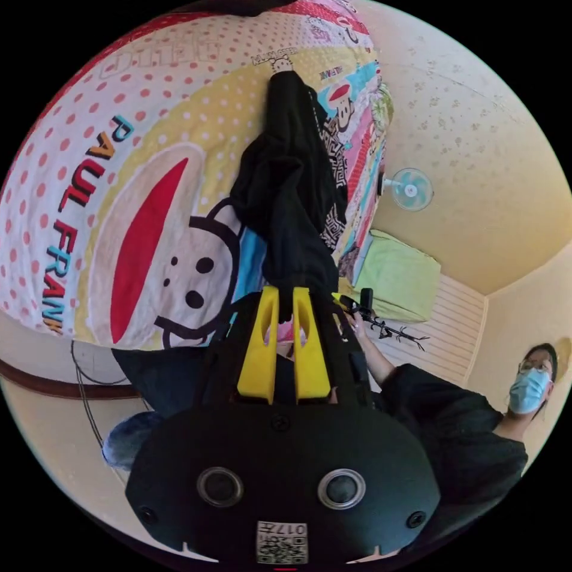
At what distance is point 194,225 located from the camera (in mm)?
137

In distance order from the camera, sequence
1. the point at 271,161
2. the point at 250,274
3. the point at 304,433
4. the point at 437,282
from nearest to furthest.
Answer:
the point at 304,433 < the point at 271,161 < the point at 250,274 < the point at 437,282

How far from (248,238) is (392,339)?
8.152 ft

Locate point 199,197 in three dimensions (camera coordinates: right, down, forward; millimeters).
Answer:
(-78, -81, 131)

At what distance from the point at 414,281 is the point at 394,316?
1.818 ft

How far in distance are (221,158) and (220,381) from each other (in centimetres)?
18.1

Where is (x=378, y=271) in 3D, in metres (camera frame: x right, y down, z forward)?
(1.195, -0.197, 1.998)

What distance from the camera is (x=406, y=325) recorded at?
6.485 feet

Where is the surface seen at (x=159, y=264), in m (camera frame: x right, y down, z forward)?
(-0.105, -0.018, 0.117)

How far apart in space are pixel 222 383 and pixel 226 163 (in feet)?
0.602

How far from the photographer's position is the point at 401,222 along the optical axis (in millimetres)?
1735

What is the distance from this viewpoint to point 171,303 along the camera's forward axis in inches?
5.50

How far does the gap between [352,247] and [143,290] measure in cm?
94.3

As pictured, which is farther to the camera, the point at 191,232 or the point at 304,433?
the point at 191,232

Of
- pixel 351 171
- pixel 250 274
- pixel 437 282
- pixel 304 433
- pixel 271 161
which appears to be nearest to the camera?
pixel 304 433

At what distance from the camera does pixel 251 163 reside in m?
0.158

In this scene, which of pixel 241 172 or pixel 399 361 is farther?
pixel 399 361

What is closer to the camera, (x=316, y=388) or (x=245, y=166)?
(x=316, y=388)

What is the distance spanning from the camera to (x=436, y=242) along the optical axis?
1609 millimetres

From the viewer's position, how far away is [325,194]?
334 mm

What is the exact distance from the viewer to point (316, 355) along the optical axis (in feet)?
0.243

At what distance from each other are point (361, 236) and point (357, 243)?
103 mm

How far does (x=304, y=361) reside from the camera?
7.2 centimetres
